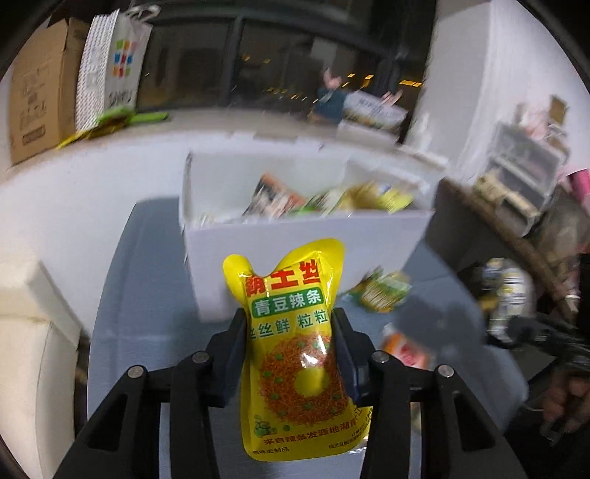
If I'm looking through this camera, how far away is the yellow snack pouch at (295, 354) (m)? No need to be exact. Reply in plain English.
About 0.10 m.

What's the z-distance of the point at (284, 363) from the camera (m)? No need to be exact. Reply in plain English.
The camera is 0.10 m from the point at (284, 363).

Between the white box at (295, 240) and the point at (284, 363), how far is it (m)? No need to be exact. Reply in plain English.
Looks like 0.11 m.

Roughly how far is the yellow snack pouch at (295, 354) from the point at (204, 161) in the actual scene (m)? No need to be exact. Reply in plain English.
Roughly 0.30 m.

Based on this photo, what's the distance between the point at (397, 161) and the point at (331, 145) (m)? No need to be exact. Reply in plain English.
Around 0.20 m.

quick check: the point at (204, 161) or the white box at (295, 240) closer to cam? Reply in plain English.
The white box at (295, 240), it seems.

